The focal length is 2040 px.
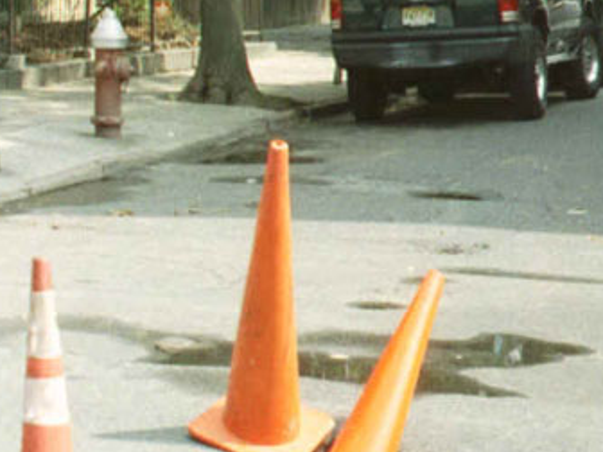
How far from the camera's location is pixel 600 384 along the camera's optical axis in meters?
7.90

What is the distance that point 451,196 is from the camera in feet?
45.3

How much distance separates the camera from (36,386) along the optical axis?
542 cm

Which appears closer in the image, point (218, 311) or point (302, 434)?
point (302, 434)

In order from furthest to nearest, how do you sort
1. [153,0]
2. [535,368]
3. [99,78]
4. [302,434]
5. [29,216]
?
[153,0] > [99,78] > [29,216] > [535,368] > [302,434]

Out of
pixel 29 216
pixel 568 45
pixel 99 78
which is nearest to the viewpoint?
pixel 29 216

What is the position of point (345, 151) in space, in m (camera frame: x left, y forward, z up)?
(-0.36, 16.83, 0.61)

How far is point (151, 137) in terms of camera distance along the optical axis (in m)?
17.5

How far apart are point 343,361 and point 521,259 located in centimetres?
297

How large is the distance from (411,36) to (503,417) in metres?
11.6

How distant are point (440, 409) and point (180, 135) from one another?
10.5m

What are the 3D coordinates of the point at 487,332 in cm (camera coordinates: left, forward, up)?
(-81, 894, -47)

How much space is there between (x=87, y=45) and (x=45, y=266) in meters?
18.7

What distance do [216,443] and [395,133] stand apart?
11795mm

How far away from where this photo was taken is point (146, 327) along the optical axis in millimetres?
8854

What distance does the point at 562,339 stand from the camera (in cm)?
878

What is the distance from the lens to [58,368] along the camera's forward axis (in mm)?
5435

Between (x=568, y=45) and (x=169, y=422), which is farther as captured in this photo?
(x=568, y=45)

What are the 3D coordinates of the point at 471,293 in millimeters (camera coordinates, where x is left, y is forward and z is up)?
(-822, 9954, -327)

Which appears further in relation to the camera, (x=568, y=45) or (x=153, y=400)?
(x=568, y=45)

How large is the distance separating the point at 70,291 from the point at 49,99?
424 inches

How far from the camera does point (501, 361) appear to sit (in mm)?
8321

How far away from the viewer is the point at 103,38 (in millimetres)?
16532
